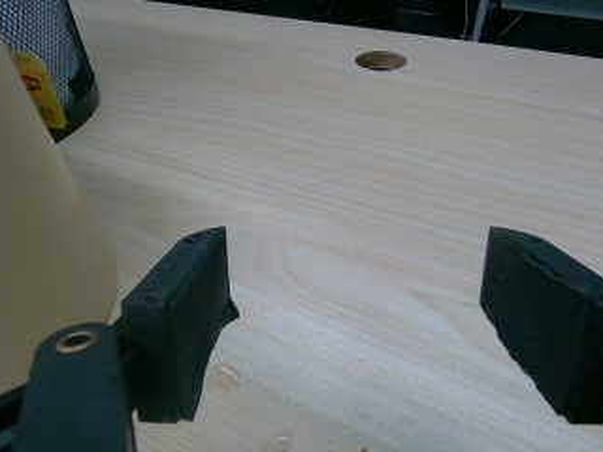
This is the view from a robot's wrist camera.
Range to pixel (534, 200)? 24 centimeters.
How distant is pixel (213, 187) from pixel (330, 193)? 7 centimeters.
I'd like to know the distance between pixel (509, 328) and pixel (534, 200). 18 centimeters.
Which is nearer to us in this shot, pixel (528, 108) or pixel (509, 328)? Pixel (509, 328).
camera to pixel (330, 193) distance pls 25 centimeters.
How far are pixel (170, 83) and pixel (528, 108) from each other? 31 centimeters.
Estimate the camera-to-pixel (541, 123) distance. 30 centimeters.
